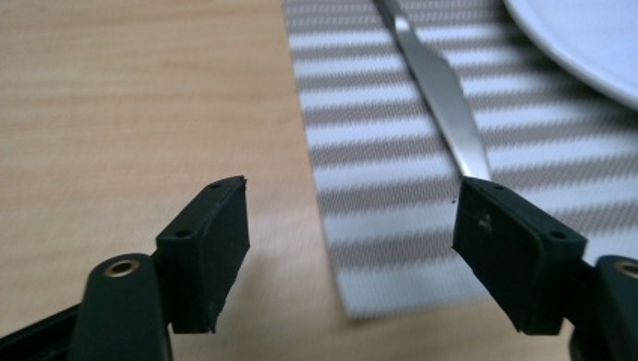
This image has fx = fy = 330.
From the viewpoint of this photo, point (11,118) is 5.6 in away.
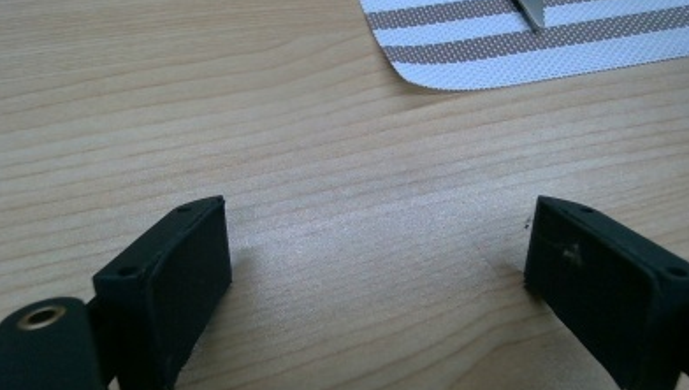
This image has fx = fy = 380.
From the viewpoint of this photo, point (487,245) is 4.2 in away.
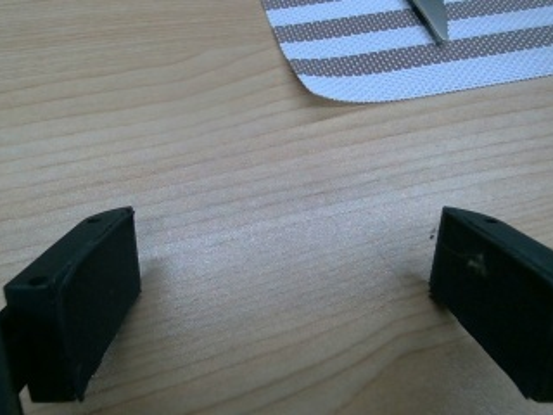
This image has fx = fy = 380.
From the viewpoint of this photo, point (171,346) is 3.7 in away.
